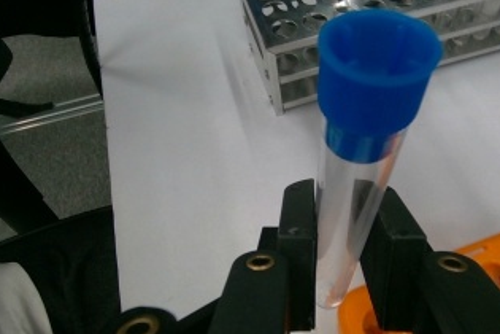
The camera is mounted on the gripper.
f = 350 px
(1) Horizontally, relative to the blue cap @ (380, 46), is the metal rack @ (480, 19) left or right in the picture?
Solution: right
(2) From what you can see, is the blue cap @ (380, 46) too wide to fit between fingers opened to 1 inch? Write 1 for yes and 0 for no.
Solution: 0
